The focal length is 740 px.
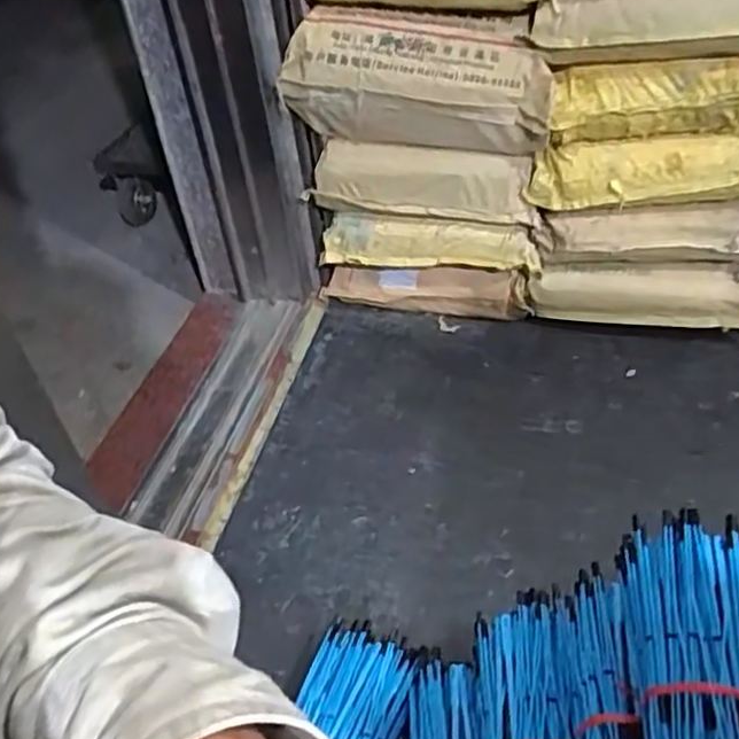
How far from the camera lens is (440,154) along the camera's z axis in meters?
1.329

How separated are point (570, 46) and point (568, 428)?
0.617 meters

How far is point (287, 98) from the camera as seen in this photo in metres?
1.288

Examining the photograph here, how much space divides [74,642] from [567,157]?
127.0 centimetres

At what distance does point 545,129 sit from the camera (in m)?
1.238

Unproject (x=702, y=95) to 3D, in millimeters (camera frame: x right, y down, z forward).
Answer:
(533, -437, 1160)

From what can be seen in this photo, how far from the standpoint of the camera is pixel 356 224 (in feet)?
4.620

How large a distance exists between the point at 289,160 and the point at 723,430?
2.936 ft

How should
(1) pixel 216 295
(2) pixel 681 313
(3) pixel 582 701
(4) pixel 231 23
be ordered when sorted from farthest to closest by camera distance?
1. (1) pixel 216 295
2. (2) pixel 681 313
3. (4) pixel 231 23
4. (3) pixel 582 701

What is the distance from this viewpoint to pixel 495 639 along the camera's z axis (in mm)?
830

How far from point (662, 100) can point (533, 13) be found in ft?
0.830

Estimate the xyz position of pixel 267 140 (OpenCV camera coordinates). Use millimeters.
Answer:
(-187, -422, 1366)

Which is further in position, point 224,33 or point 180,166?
point 180,166

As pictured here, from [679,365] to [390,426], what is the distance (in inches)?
21.11

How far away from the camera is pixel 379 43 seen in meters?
1.201

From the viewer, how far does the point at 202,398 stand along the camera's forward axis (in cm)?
133.7

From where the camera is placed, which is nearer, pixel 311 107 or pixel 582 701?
pixel 582 701

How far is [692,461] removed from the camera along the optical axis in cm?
119.3

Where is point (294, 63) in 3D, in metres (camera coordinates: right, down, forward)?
(-0.126, -0.514, 1.242)

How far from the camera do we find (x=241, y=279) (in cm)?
158.0

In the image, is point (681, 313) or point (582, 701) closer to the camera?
point (582, 701)

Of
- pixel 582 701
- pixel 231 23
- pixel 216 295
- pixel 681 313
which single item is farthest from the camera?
pixel 216 295

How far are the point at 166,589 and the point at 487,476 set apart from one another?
100.4cm
